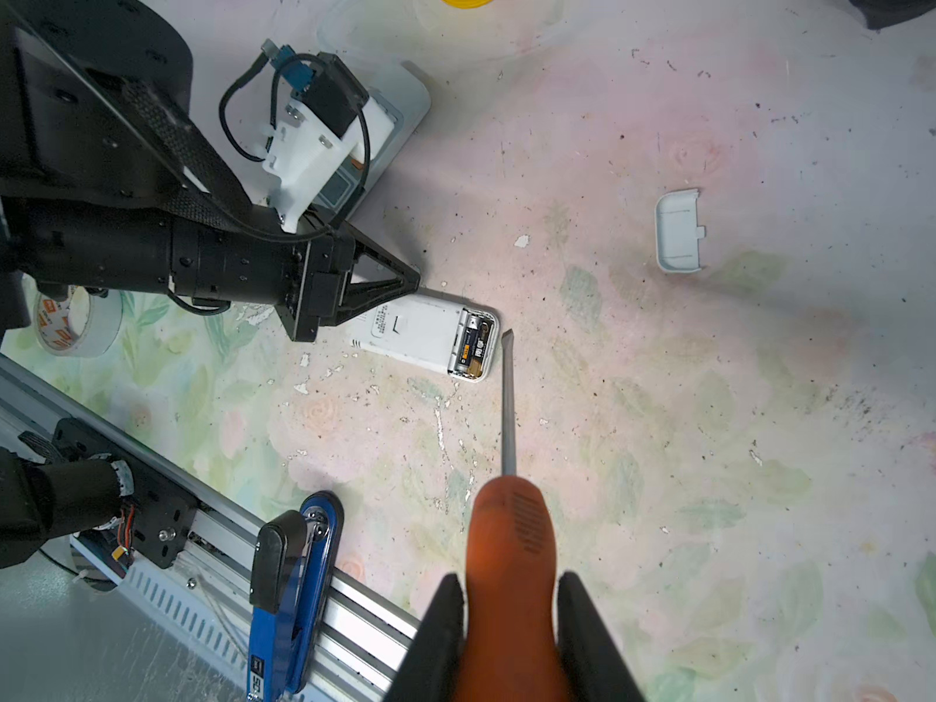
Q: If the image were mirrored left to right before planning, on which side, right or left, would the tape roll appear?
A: right
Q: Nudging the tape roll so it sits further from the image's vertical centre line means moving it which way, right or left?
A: left
